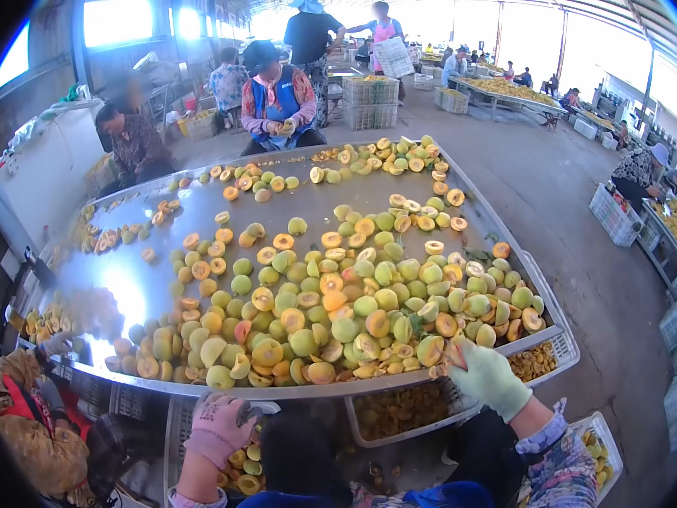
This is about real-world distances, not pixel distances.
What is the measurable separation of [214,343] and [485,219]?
0.898 m

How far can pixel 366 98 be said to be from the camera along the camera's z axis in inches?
87.42

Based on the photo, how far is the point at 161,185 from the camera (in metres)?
1.148

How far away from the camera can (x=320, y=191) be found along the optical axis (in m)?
0.992

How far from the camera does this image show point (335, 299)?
572 millimetres

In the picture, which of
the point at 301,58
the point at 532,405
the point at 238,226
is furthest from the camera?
the point at 301,58

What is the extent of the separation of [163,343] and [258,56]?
1363 millimetres

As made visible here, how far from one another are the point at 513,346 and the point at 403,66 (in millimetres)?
3325

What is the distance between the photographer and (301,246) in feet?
2.561

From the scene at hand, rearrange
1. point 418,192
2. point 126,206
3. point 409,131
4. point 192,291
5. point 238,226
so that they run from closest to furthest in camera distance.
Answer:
1. point 192,291
2. point 238,226
3. point 418,192
4. point 126,206
5. point 409,131

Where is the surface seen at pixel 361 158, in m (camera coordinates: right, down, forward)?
(0.094, -0.411, 1.059)

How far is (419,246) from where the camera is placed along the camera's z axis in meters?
0.748

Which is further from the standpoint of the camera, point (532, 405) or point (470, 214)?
point (470, 214)

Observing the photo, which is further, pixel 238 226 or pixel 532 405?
pixel 238 226

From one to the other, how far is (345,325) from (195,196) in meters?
0.945

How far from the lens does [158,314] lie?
589mm

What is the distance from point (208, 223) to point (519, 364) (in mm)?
1240

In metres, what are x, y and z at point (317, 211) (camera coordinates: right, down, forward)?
(-0.073, -0.147, 0.897)

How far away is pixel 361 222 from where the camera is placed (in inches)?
30.92

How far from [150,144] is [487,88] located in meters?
4.313

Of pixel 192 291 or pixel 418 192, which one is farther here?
pixel 418 192

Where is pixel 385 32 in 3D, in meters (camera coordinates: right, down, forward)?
(0.575, -2.972, 2.483)

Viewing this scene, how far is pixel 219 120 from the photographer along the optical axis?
109.13 inches
